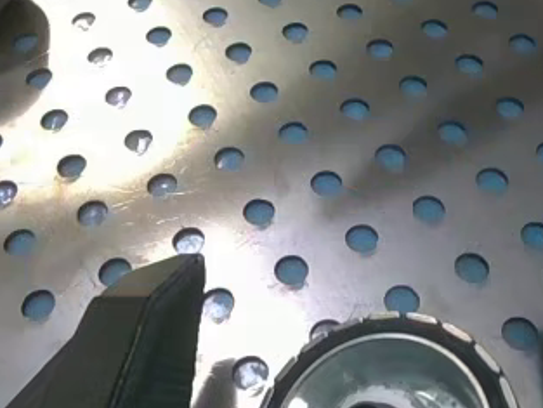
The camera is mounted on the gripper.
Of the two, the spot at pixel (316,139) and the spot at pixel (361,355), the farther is the spot at pixel (316,139).
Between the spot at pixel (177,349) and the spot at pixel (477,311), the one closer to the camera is the spot at pixel (177,349).
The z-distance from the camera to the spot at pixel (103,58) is 17 cm.
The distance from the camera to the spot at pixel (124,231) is 14 cm.
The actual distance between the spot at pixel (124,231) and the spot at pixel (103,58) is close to 5 cm.
